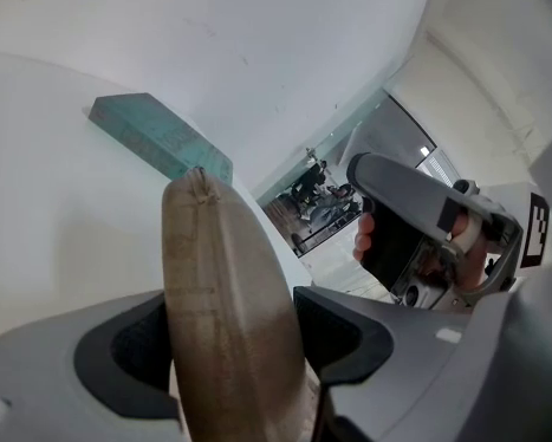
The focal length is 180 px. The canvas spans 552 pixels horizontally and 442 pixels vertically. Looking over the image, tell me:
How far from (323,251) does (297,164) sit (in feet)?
5.35

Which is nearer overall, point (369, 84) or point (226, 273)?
point (226, 273)

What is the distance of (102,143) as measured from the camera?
0.491ft

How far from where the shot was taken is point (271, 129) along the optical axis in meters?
0.95

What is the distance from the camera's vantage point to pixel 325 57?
0.65m

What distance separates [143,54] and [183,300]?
1.592 ft

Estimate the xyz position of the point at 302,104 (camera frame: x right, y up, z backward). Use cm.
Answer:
(17.4, 66.3, -91.7)

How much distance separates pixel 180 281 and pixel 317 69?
1011 millimetres

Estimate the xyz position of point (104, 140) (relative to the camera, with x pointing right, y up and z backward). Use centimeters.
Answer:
(-22.6, 10.7, -15.5)

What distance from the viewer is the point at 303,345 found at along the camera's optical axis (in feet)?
0.27

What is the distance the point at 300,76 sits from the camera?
67.3cm

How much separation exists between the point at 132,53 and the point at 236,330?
498 millimetres

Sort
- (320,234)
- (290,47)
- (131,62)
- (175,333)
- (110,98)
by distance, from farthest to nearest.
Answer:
(320,234), (290,47), (131,62), (110,98), (175,333)

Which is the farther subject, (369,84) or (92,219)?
(369,84)

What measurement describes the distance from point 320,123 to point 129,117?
1549 mm

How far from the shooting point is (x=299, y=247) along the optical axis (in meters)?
3.01

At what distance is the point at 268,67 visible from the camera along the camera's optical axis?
20.32 inches

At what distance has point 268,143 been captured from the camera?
1.09 meters

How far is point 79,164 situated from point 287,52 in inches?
28.63

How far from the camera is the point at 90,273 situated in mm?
91

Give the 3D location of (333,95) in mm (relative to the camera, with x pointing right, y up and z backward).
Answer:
(440, 855, -1075)

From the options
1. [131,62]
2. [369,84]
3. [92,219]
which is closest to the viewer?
[92,219]
